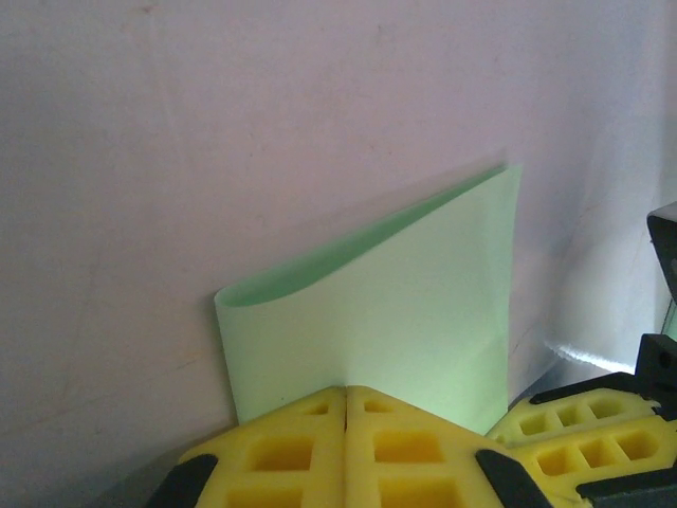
From the camera, how far is the spot at pixel x=547, y=328 (m)?

Around 0.172 metres

Estimate how far from the lens the spot at pixel x=591, y=384 is. Answer in m.

Around 0.156 metres

Let me know the depth of the spot at pixel x=227, y=368. Answer in m.

Around 0.074 metres

Give me the depth of the spot at pixel x=585, y=74. Answer in m.

Around 0.146 metres

Estimate depth: the spot at pixel x=638, y=157. Answer in m.

Around 0.206 metres

Camera-to-spot at pixel x=449, y=160 range (m)?

Around 0.104 metres

